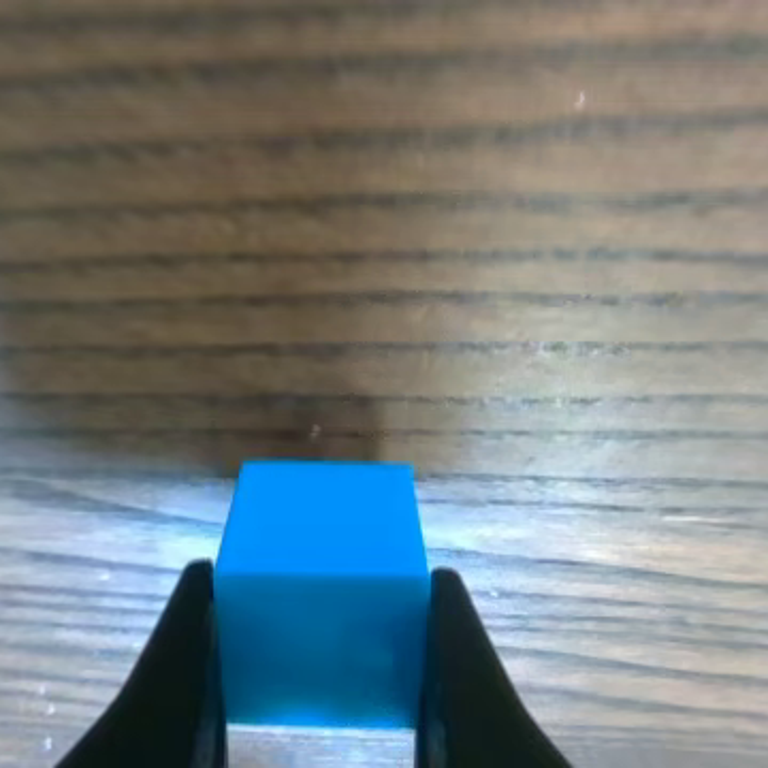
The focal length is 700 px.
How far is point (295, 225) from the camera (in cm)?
10.4
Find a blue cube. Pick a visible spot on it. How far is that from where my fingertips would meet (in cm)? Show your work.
Where the fingertips would meet: at (323, 606), depth: about 9.9 cm
Blue cube: at (321, 566), depth: about 8.4 cm
Ahead = object depth - fingertip depth = 8.4 - 9.9 = -1.5 cm
Right of the fingertips: about 0.0 cm
Down from the fingertips: about -1.0 cm
Straight-line distance = sqrt(ahead^2 + right^2 + down^2) = sqrt((-1.5)^2 + 0.0^2 + (-1.0)^2) = 1.8 cm
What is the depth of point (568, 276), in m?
0.106
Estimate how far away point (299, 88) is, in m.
0.096
